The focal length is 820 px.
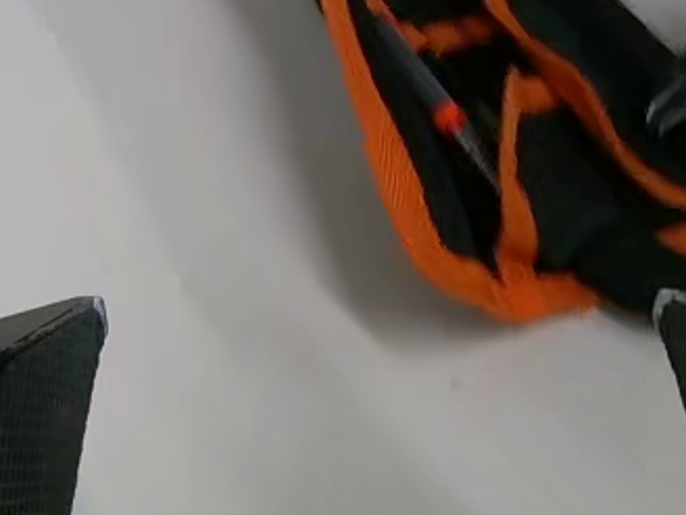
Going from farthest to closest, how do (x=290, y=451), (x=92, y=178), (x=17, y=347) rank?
(x=92, y=178) → (x=290, y=451) → (x=17, y=347)

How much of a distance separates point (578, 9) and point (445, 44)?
45 millimetres

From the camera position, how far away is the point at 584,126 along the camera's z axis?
22.5 cm

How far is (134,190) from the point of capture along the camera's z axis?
20.0cm

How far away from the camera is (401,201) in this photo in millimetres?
175

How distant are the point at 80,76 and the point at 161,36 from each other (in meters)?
0.03

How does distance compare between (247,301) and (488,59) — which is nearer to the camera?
(247,301)

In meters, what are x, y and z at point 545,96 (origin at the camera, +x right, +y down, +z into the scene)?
(0.055, -0.044, 0.227)

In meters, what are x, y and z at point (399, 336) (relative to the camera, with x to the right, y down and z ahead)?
(0.012, 0.017, 0.181)

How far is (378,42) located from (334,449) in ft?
0.34

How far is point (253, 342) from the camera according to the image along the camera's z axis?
0.17 meters

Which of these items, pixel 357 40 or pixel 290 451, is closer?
pixel 290 451

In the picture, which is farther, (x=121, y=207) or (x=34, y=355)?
(x=121, y=207)

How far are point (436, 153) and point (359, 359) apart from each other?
53 millimetres

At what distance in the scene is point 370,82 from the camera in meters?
0.19

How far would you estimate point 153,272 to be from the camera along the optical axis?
0.18m

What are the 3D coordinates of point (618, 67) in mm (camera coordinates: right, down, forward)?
(79, -55, 239)

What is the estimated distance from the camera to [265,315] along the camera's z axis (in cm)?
18.1

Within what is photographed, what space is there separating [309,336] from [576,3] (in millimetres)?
144

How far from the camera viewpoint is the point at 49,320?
8.5 cm

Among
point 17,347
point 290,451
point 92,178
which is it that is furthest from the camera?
point 92,178

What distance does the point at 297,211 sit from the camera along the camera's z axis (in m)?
0.20

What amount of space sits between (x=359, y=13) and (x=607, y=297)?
0.10 meters
